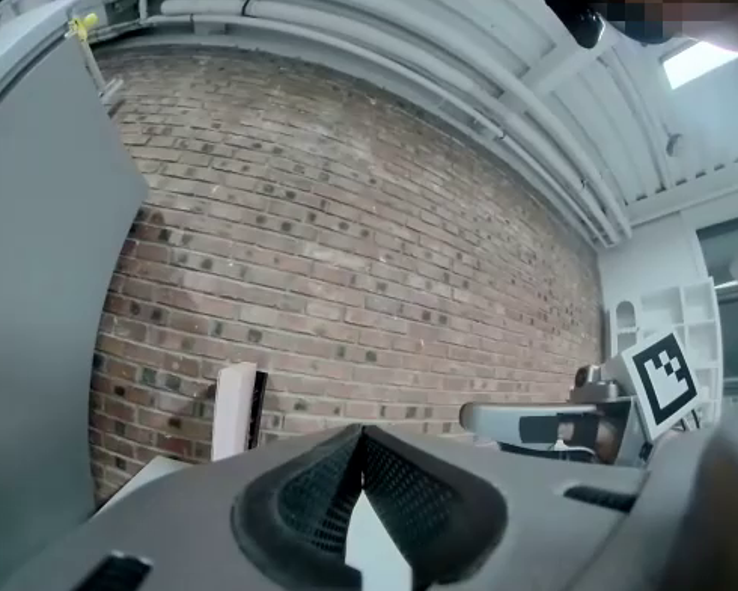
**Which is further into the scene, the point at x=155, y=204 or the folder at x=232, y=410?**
point at x=155, y=204

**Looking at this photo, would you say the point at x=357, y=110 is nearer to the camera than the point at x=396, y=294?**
No.

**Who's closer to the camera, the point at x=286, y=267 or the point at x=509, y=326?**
point at x=286, y=267

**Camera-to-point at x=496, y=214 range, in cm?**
114.4

